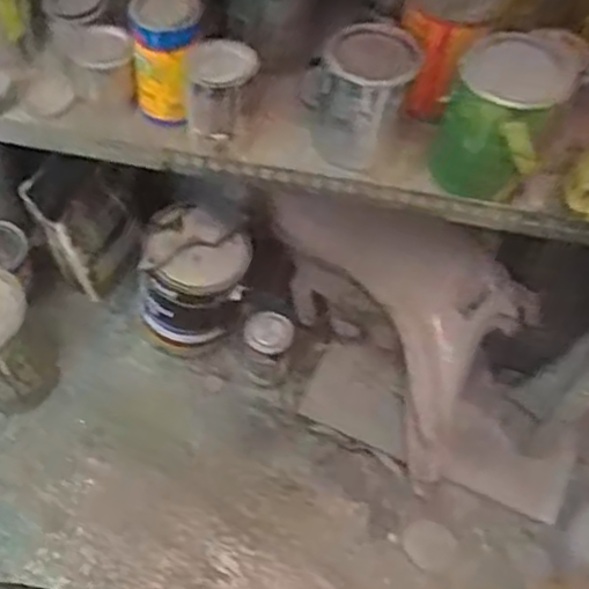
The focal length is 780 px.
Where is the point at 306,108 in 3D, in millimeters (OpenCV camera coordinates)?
(10, -228, 1021)

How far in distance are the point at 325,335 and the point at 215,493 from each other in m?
0.331

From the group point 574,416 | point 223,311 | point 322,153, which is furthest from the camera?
point 223,311

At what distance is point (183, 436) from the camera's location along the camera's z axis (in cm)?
130.9

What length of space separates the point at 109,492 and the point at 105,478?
29mm

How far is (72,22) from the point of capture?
0.992 metres

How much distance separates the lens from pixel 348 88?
0.875 metres

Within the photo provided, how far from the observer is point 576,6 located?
982 millimetres

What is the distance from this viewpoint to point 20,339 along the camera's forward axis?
4.104ft

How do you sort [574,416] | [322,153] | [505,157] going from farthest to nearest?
[574,416] → [322,153] → [505,157]

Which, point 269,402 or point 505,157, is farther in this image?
point 269,402

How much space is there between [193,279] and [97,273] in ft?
0.807

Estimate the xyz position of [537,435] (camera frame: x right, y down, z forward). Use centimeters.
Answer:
(38.1, 22.7, 127.0)

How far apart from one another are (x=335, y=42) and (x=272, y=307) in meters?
0.542

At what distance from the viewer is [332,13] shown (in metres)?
0.962

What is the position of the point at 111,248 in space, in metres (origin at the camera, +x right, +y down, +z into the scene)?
(-0.317, -0.079, 1.341)

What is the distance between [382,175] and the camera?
935 millimetres

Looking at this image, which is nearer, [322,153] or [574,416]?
[322,153]

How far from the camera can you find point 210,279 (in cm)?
122.9

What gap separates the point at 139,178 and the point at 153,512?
549mm

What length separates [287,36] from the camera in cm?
97.6

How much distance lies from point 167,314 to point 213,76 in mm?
509

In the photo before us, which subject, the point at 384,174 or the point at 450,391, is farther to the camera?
the point at 450,391
